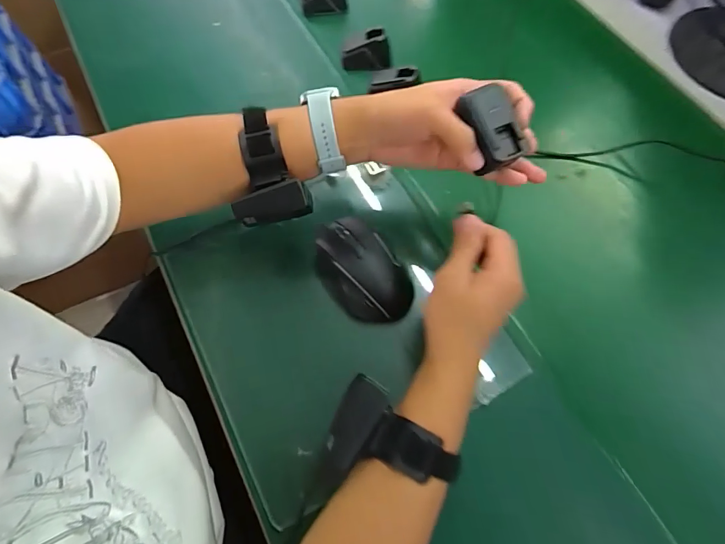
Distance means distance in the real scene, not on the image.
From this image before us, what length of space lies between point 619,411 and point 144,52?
101.4cm

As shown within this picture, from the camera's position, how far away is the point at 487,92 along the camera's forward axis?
1.060 ft

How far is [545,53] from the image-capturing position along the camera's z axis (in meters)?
0.610

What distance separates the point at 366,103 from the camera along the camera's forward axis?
0.356 m

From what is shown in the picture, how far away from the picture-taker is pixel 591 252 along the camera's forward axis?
1.612ft

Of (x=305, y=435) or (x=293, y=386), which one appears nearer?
(x=305, y=435)

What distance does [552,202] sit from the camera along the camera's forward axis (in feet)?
1.633

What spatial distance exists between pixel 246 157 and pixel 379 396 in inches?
9.25

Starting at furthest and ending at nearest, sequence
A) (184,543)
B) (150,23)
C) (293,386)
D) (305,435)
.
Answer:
(150,23) > (293,386) > (305,435) > (184,543)

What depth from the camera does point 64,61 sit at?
104.3 centimetres

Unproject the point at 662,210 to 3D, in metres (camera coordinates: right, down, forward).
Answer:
(0.358, -0.074, 0.480)

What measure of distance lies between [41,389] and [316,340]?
27.2 cm

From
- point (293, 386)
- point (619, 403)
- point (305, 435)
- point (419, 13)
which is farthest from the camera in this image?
point (619, 403)

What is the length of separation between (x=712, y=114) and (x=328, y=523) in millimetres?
657

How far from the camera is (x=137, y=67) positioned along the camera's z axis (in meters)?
0.567

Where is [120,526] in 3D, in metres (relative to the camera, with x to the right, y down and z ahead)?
(-0.177, 0.185, 0.294)

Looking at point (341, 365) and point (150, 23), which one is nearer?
point (341, 365)

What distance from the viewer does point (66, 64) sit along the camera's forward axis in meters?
1.050

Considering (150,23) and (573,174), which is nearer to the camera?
(573,174)

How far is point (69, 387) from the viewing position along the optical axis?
0.306 m

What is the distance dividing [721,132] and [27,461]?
2.562ft

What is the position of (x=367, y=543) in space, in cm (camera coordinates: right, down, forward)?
(0.4, 20.5, 30.4)

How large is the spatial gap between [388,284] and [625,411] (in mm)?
666
